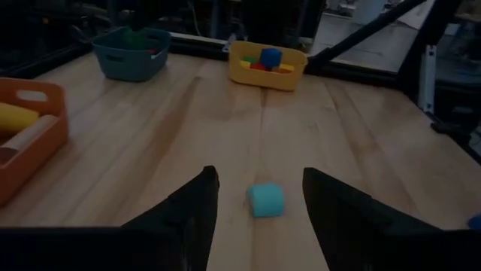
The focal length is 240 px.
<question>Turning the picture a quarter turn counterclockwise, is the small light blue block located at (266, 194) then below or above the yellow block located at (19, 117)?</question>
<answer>above</answer>
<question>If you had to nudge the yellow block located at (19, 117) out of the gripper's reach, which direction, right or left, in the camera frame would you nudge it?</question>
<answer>left</answer>
